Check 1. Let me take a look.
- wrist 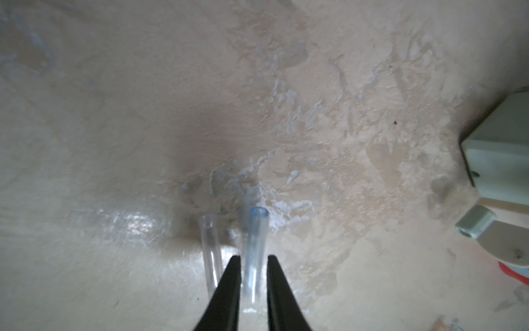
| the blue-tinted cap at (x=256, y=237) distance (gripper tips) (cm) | 1.4 |
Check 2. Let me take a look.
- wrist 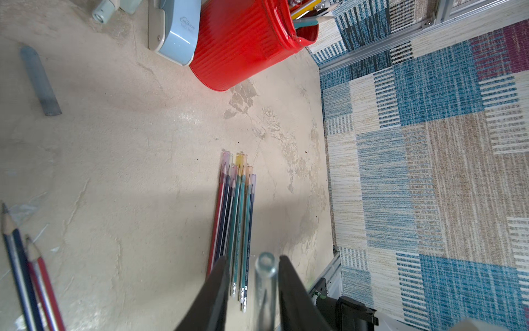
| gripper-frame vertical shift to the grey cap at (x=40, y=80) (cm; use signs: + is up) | 7.6 |
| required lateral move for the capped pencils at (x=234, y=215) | left |
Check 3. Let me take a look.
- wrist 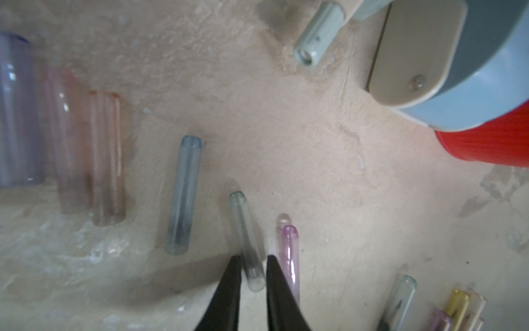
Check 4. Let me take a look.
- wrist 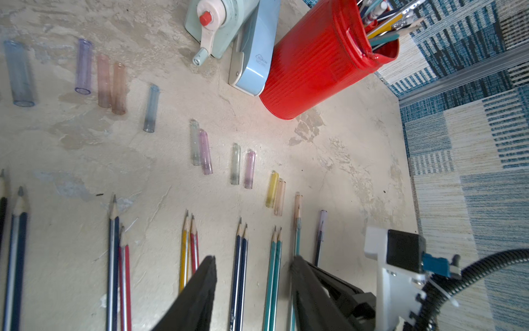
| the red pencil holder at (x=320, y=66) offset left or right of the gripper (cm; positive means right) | 7.4 |
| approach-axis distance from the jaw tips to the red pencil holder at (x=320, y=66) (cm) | 17.1 |
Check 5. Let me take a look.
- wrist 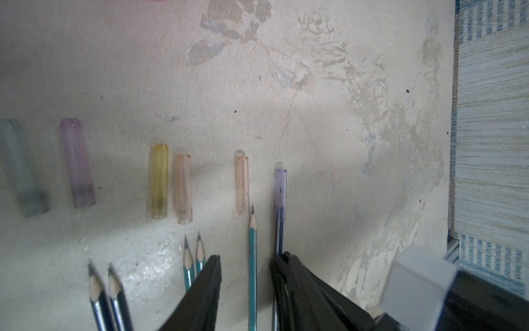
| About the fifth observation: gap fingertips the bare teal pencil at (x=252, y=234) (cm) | 7.5 |
